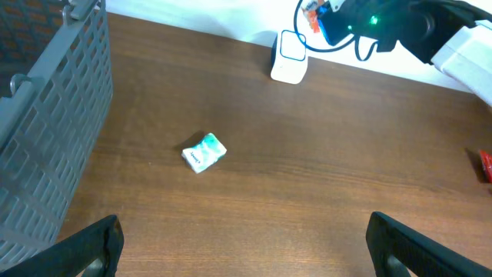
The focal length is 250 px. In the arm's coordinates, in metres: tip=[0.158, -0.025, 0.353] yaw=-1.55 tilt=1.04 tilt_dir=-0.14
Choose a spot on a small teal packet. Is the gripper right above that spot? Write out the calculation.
Small teal packet: at (204, 154)
Going straight down, the gripper lands: below the image
Gap right in the image ≈ 0.006 m
Gap up in the image ≈ 0.210 m
Image right, in the arm's axes = (cos(yaw), sin(yaw)) = (cos(-1.55), sin(-1.55)) = (0.021, -1.000)
Image up, in the arm's axes = (-sin(yaw), cos(yaw)) = (1.000, 0.021)
Move = gap right × image right + gap up × image up = 0.006 × (0.021, -1.000) + 0.210 × (1.000, 0.021) = (0.210, -0.002) m
New position = tip + move = (0.158, -0.025) + (0.210, -0.002) = (0.368, -0.027) m
Distance to move = √(0.210² + (-0.002)²) = 0.210 m
Lined up (within 0.02 m)? 0.210 ≥ 0.02, so no
